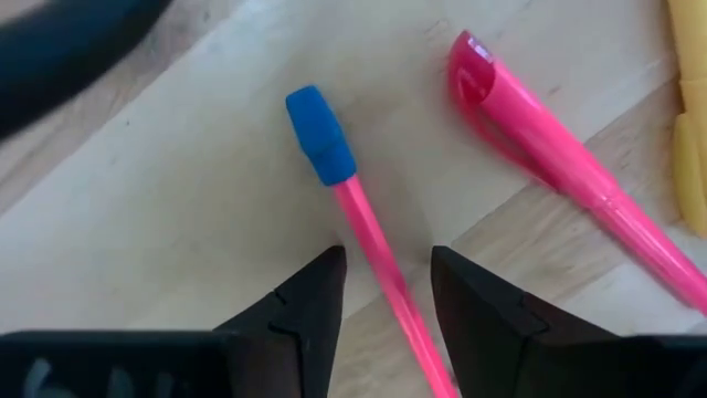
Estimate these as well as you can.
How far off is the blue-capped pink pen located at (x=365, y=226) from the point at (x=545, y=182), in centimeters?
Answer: 4.8 centimeters
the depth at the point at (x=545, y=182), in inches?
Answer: 3.7 inches
